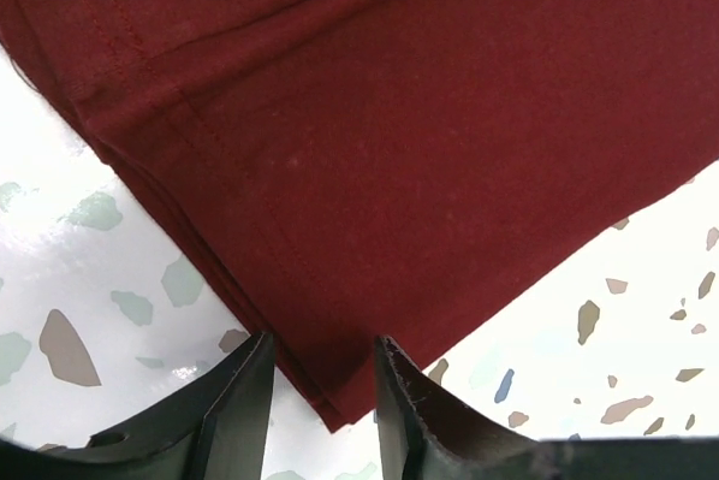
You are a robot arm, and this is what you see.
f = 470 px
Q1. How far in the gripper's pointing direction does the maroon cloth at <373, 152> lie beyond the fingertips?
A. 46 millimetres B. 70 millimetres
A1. A

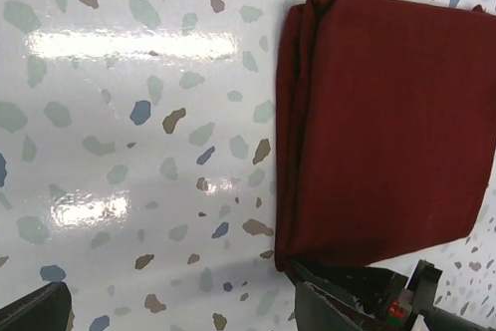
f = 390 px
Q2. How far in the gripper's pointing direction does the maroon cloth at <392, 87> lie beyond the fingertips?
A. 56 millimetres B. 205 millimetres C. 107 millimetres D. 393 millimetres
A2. B

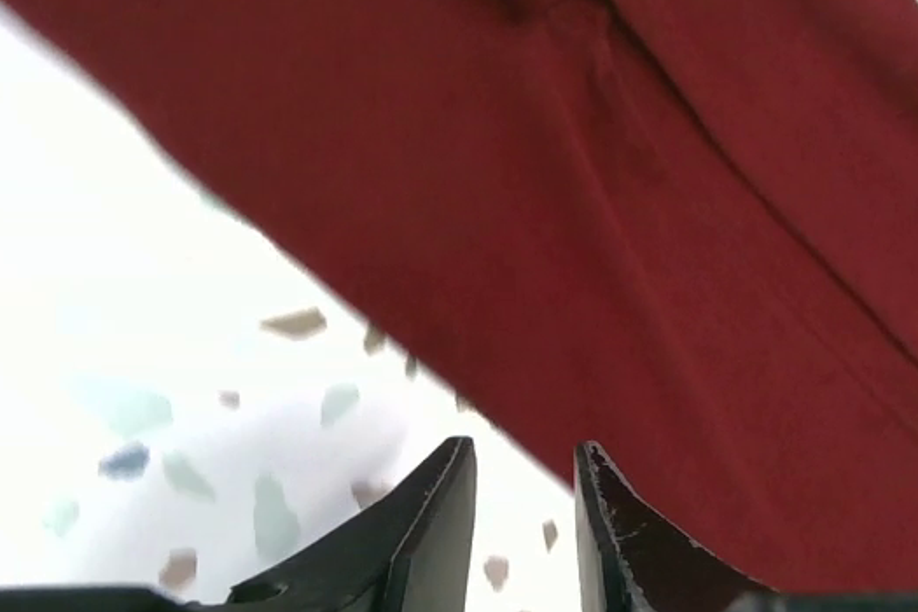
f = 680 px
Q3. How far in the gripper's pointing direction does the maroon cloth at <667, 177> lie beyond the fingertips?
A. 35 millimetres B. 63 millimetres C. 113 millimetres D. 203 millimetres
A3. C

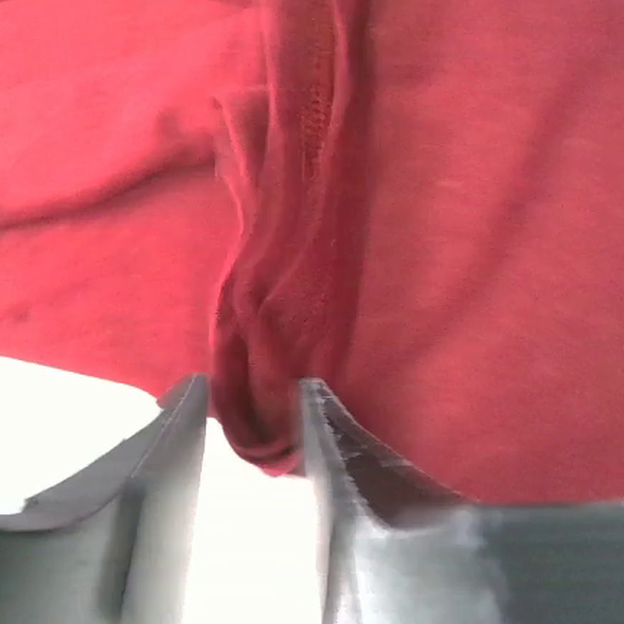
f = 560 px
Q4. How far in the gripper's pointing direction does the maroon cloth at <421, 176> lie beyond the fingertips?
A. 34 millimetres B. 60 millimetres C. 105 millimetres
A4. B

